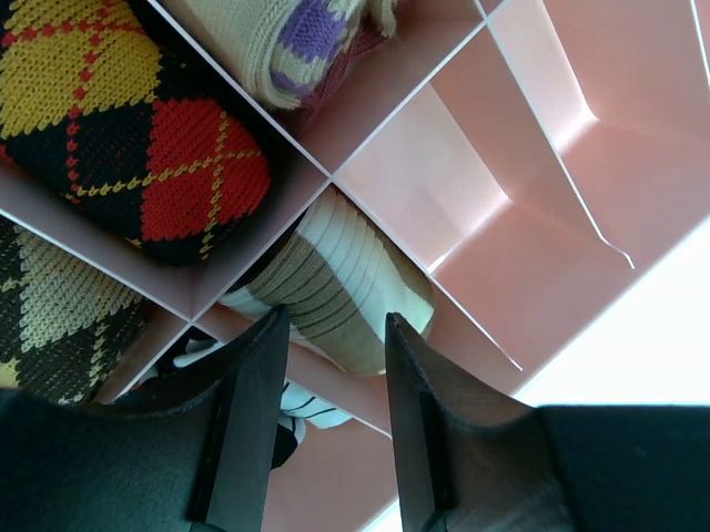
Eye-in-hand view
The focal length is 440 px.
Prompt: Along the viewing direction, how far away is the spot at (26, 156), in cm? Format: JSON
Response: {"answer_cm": 10}

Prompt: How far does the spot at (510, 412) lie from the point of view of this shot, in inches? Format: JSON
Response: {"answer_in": 3}

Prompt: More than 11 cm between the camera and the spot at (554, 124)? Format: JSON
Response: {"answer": true}

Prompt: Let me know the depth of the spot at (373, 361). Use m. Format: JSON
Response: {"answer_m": 0.18}

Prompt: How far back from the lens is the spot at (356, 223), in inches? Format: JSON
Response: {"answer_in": 6}

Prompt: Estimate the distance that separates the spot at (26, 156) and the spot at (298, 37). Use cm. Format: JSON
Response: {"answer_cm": 7}

